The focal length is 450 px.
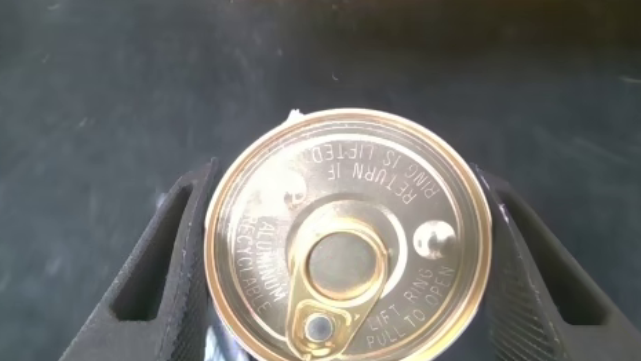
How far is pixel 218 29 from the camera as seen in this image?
6.10 inches

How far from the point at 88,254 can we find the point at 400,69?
136mm

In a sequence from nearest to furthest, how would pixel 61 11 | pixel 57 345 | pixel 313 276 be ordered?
pixel 313 276 < pixel 61 11 < pixel 57 345

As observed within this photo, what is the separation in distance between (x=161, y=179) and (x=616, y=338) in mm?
143

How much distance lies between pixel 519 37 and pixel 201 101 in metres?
0.11

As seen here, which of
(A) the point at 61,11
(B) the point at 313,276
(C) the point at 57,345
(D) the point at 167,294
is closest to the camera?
(D) the point at 167,294

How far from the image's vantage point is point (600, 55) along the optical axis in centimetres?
15.8

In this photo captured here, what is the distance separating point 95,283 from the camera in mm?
172

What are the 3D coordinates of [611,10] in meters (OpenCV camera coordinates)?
(0.098, -0.057, 0.155)

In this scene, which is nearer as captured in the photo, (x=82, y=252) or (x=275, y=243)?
(x=275, y=243)

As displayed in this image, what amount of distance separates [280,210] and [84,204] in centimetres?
9.5

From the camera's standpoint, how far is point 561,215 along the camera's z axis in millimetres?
169

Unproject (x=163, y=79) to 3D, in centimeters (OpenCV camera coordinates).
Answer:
(-5.5, -3.6, 15.8)

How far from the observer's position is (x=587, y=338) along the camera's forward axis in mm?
82

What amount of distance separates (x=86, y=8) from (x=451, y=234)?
140 millimetres

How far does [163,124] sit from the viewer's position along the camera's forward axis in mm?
161

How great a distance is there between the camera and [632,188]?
0.17 metres

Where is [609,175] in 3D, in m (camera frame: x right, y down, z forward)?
(0.105, -0.002, 0.166)

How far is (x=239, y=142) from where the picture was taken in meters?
0.16

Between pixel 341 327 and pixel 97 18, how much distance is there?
13.1cm

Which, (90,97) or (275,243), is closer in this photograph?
(275,243)

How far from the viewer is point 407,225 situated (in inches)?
4.45

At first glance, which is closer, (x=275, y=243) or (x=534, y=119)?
(x=275, y=243)
